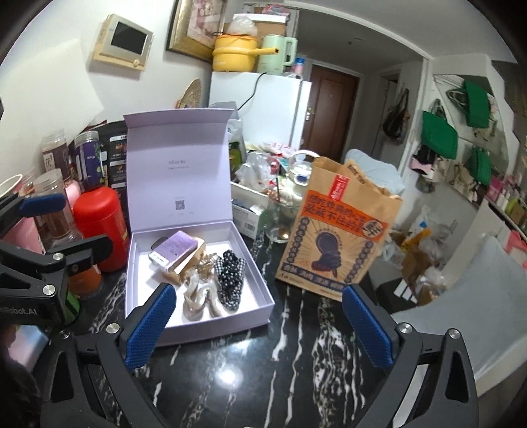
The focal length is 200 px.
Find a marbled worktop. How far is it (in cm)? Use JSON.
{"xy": [296, 362], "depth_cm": 25.9}
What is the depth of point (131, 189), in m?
0.348
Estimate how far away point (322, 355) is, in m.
0.271
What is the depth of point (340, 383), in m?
0.226
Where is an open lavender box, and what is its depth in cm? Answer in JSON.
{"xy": [260, 290], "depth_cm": 32.8}
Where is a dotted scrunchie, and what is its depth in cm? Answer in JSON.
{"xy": [230, 276], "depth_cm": 33.1}
